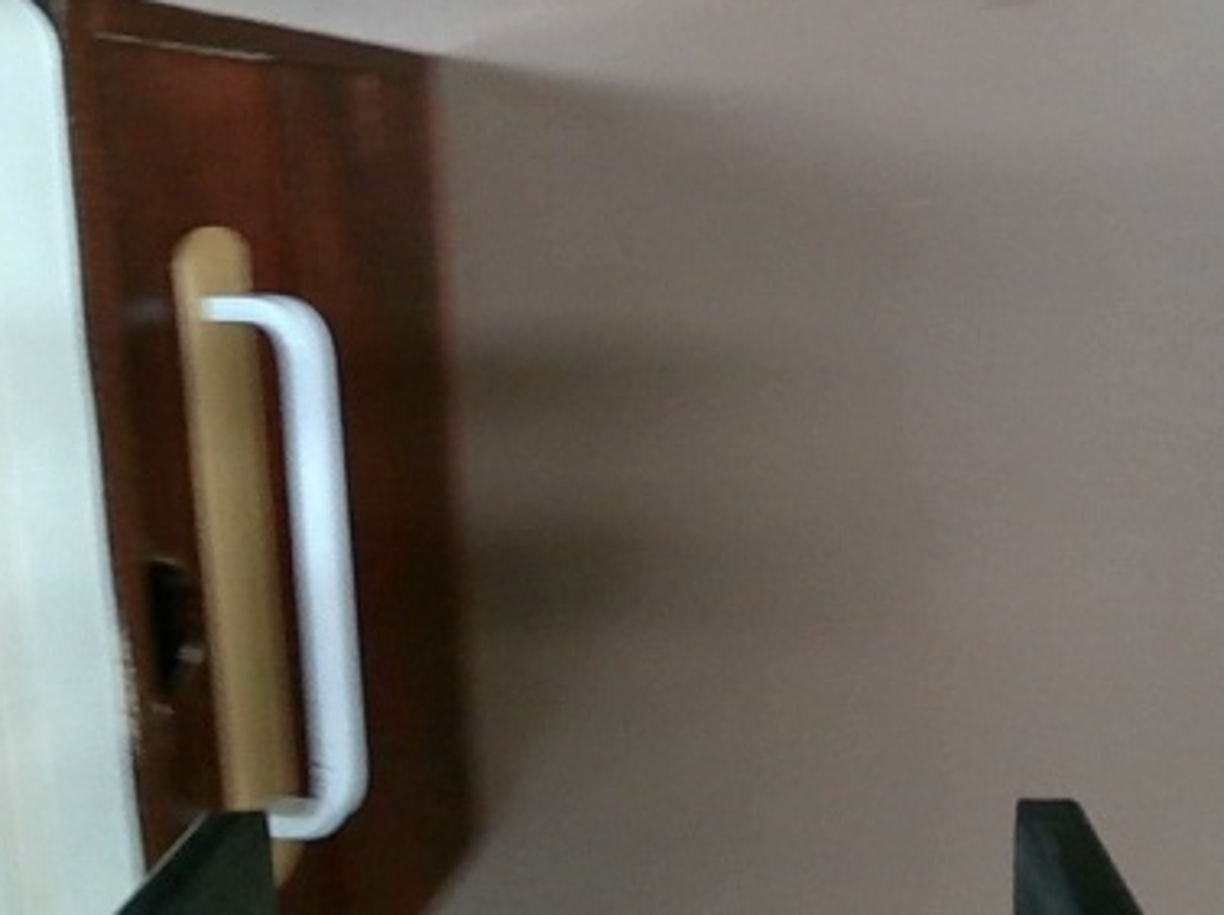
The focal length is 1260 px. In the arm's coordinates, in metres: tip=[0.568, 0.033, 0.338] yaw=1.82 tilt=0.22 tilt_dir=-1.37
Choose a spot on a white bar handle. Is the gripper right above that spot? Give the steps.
White bar handle: at (316, 556)
Where the gripper would land: (879, 364)
Error right in the image ≈ -0.155 m
Error up in the image ≈ -0.038 m
Image right, in the arm's axes = (cos(yaw), sin(yaw)) = (cos(1.82), sin(1.82)) = (-0.247, 0.969)
Image up, in the arm's axes = (-sin(yaw), cos(yaw)) = (-0.969, -0.247)
Move = error right * image right + error up * image up = -0.155 * (-0.247, 0.969) + (-0.038) * (-0.969, -0.247) = (0.075, -0.141) m
New position = tip + move = (0.568, 0.033) + (0.075, -0.141) = (0.643, -0.108) m
Length of the move = sqrt(0.075^2 + (-0.141)^2) = 0.160 m
Lined up (within 0.02 m)? 0.160 >= 0.02, so no
